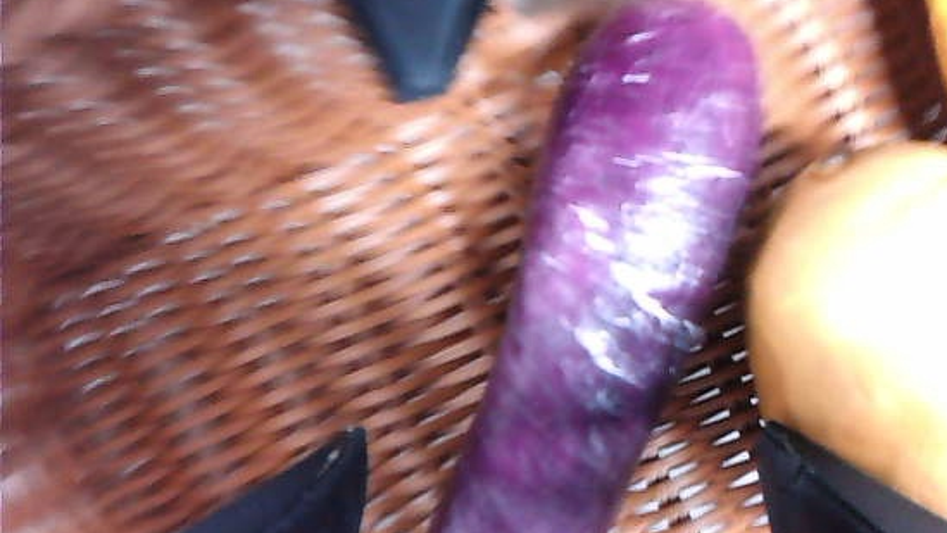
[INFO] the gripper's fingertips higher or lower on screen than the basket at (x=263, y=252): Lower
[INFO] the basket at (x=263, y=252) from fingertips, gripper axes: Left by 6.4 cm, then up by 2.1 cm, then forward by 4.5 cm
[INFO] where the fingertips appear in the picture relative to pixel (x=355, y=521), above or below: Above
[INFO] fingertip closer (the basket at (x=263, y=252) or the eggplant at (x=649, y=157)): The eggplant
